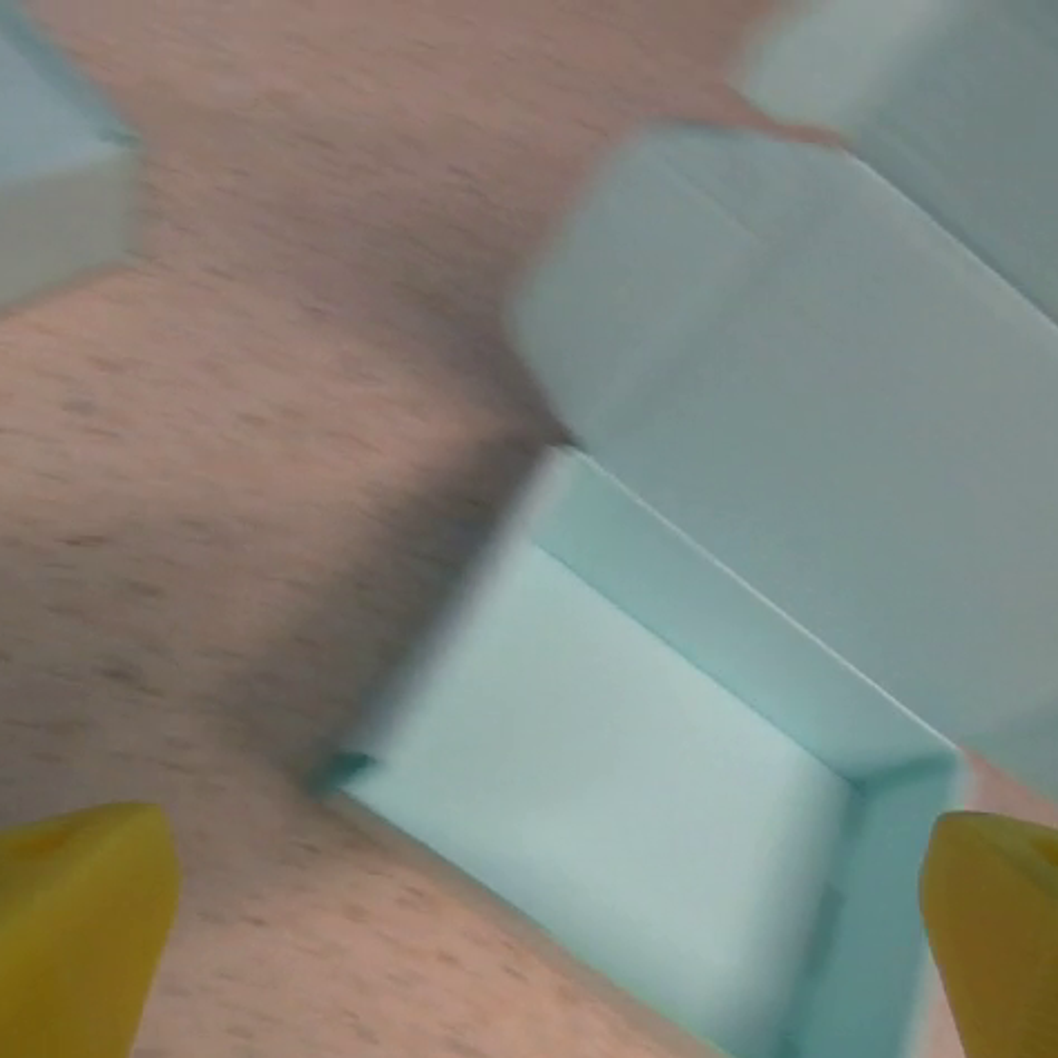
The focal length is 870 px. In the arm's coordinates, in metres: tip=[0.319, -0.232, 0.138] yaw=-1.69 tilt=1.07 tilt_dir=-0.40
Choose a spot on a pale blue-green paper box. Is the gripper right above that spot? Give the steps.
Pale blue-green paper box: pixel (637, 780)
Where the gripper would land: (295, 945)
Error right in the picture ≈ 0.089 m
Error up in the picture ≈ 0.047 m
Picture right, in the arm's axes = (cos(yaw), sin(yaw)) = (cos(-1.69), sin(-1.69)) = (-0.119, -0.993)
Picture up, in the arm's axes = (-sin(yaw), cos(yaw)) = (0.993, -0.119)
Move = error right × picture right + error up × picture up = 0.089 × (-0.119, -0.993) + 0.047 × (0.993, -0.119) = (0.036, -0.094) m
Goal = tip + move = (0.319, -0.232) + (0.036, -0.094) = (0.355, -0.326) m
Length of the move = √(0.036² + (-0.094)²) = 0.101 m
Lined up (within 0.02 m)? 0.101 ≥ 0.02, so no
